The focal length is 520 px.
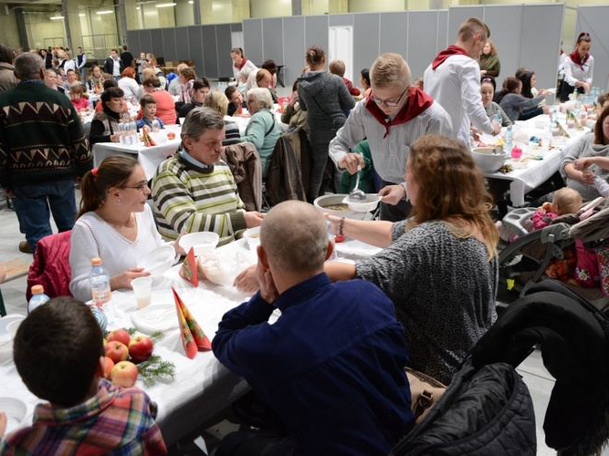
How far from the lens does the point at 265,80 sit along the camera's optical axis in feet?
22.1

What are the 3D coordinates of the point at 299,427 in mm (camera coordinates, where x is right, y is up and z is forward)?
(-13, -471, 1219)

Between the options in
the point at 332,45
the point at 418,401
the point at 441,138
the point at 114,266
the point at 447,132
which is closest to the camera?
the point at 418,401

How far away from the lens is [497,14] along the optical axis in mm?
10260

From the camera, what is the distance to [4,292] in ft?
12.2

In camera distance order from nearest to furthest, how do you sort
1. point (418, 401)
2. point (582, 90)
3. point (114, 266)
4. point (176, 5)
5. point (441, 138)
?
point (418, 401) → point (441, 138) → point (114, 266) → point (582, 90) → point (176, 5)

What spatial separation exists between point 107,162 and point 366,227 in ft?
3.72

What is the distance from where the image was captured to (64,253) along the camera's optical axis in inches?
84.6

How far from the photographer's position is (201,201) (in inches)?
103

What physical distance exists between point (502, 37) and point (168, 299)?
34.2 feet

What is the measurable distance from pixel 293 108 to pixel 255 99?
1.07 m

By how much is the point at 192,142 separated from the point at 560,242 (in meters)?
2.05

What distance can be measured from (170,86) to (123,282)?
8.38 m

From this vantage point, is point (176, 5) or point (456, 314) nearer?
point (456, 314)

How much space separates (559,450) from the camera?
1474 millimetres

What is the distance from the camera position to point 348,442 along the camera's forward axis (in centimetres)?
120

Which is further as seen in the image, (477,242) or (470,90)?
(470,90)

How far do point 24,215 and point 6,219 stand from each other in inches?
74.5

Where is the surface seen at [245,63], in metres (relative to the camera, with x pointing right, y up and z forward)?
(-1.09, 3.03, 9.50)

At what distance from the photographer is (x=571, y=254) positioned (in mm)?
2943

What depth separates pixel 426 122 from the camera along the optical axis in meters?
2.79

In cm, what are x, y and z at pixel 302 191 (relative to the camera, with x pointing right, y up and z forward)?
(-2, 32, 454)

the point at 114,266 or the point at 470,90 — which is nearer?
the point at 114,266
